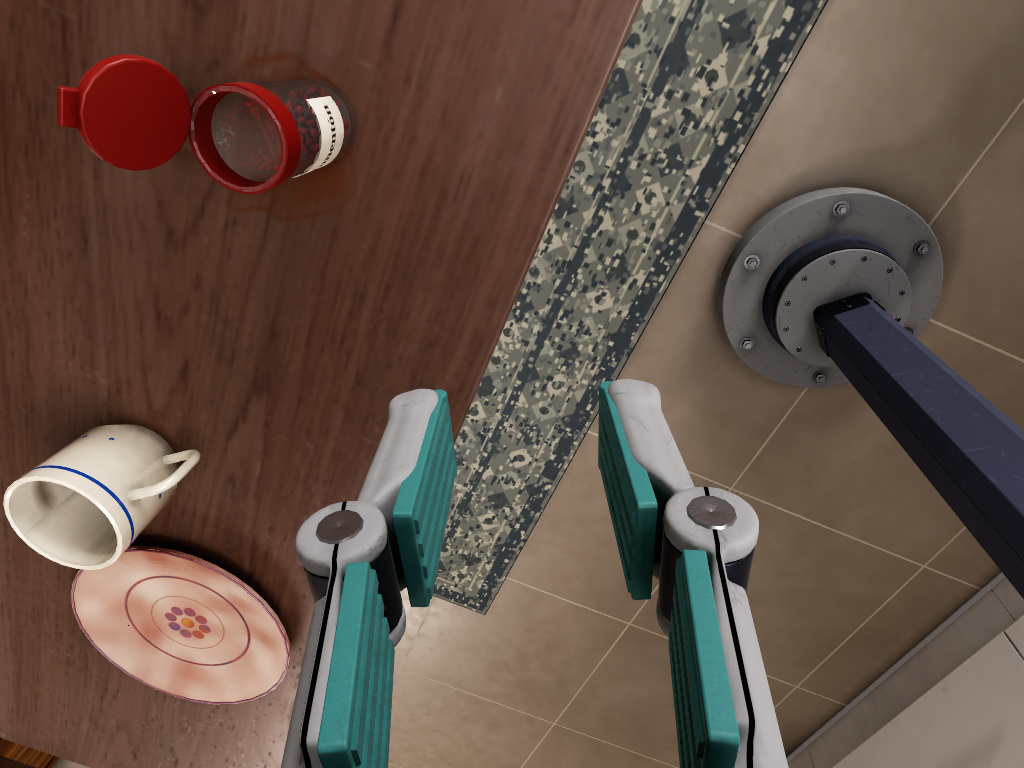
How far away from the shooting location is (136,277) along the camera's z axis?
0.40 m

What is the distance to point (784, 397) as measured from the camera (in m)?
1.21

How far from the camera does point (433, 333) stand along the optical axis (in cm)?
39.0

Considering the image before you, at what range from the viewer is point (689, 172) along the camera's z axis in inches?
40.40

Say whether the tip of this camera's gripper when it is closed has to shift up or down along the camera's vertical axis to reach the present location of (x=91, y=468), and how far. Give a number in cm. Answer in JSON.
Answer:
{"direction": "down", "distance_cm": 3.8}

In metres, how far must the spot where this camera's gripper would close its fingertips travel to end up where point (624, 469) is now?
0.03

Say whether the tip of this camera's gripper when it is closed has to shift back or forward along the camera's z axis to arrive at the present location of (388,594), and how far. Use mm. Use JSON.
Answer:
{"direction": "back", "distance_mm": 30}

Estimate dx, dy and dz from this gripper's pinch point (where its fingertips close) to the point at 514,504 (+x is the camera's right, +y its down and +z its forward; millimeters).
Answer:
(3, 264, 1276)

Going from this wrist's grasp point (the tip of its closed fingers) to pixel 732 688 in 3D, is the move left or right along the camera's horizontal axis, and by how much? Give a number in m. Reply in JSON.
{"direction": "right", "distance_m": 0.024}

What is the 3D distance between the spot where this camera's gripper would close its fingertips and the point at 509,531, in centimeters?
136.0

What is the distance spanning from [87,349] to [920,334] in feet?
4.14

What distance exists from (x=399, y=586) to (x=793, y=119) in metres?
1.08

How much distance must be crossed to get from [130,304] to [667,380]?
99.5cm

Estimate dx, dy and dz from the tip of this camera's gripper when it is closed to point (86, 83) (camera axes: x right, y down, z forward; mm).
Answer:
(-157, -126, 83)

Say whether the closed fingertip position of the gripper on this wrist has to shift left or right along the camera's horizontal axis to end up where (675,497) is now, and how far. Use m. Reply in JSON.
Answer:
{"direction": "right", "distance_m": 0.025}

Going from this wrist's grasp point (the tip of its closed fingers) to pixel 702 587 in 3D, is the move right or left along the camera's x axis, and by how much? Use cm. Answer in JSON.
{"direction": "right", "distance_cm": 2.4}

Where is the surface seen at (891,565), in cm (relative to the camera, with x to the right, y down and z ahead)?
(86.4, 41.3, 137.4)

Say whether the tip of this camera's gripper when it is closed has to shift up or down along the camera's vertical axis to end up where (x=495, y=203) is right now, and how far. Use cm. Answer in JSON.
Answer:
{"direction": "up", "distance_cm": 12.1}

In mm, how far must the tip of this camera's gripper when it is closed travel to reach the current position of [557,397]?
1131

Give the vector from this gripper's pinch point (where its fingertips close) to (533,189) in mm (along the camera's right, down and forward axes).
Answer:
(9, -127, 205)
